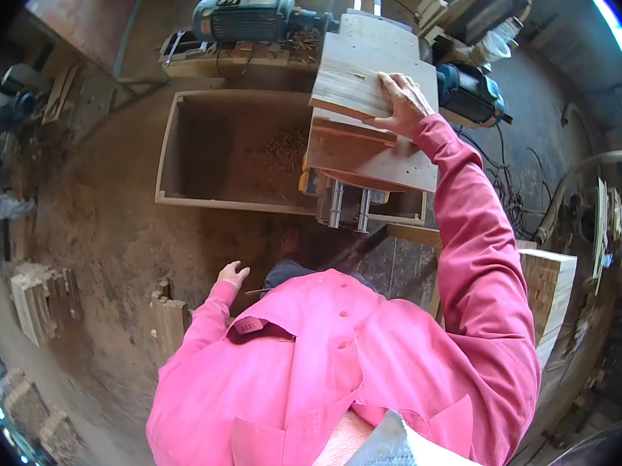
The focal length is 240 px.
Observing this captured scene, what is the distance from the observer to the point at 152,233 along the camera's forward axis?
1.398 meters

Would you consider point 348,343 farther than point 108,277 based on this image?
No

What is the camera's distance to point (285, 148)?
4.395 feet

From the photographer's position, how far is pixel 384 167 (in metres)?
0.535

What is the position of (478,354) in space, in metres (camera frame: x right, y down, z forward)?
(0.189, 0.138, 0.195)

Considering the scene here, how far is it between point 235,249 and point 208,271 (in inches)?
10.38

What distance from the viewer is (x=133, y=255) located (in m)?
1.370

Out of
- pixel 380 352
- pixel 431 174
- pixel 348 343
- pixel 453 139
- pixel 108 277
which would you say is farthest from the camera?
pixel 108 277

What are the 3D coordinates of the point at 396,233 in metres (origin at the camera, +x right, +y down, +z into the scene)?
(0.587, 0.001, 1.570)

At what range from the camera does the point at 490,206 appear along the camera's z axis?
0.300 meters

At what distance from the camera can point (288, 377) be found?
22.2 centimetres

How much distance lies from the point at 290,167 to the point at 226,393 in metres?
1.301

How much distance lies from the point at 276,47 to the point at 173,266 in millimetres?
1485

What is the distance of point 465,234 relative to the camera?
32.6cm

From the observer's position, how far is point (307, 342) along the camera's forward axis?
27.5 centimetres

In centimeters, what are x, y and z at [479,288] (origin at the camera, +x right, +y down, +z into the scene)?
(22.4, 7.4, 25.6)

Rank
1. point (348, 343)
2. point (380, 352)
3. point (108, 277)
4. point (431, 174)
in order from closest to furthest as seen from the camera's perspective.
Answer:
point (380, 352) < point (348, 343) < point (431, 174) < point (108, 277)

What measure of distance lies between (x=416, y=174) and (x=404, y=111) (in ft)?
0.604

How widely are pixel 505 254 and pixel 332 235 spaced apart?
1.280 m

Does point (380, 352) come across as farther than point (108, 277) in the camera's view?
No

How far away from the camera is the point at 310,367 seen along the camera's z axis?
0.236 metres

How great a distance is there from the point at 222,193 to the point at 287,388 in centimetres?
119.7

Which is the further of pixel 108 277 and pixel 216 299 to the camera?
pixel 108 277
